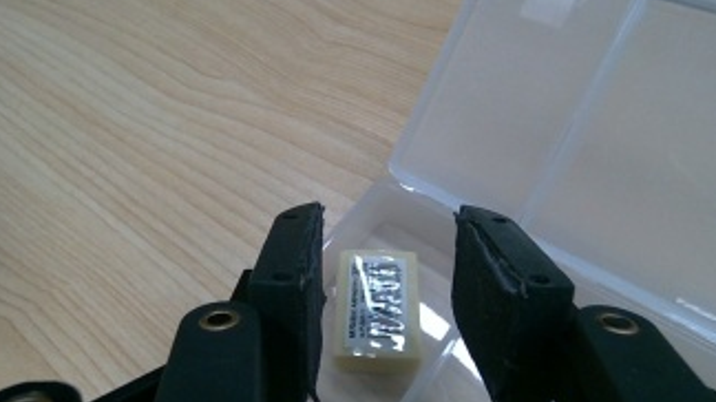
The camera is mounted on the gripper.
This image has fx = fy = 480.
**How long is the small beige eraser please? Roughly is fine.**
0.03 metres

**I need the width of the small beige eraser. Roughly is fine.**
0.02 metres

